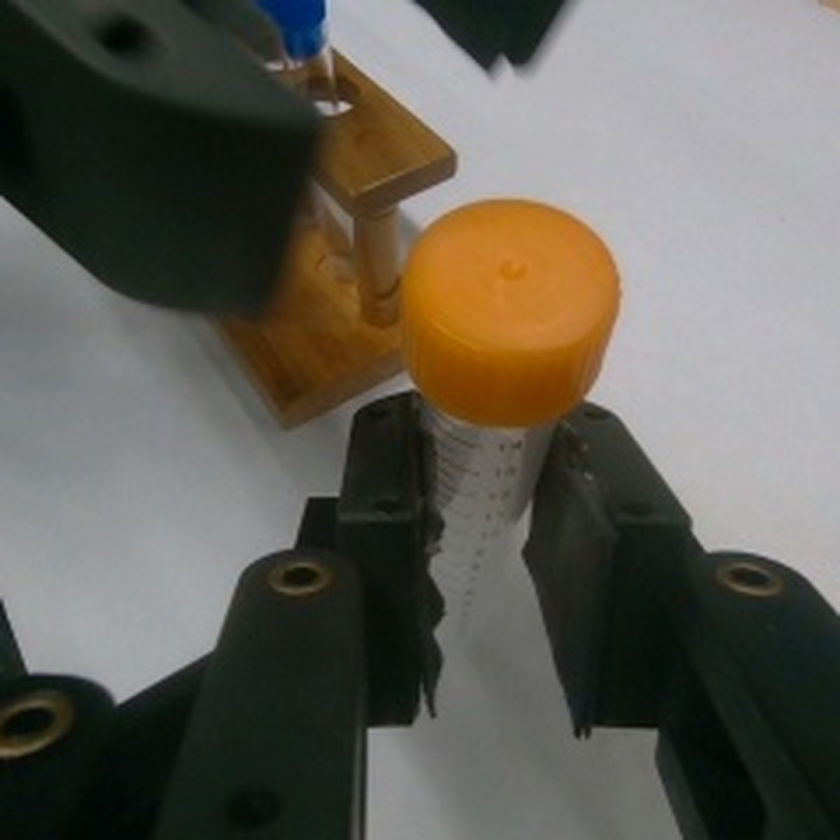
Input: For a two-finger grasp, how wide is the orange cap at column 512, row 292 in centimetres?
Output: roughly 1.6 cm
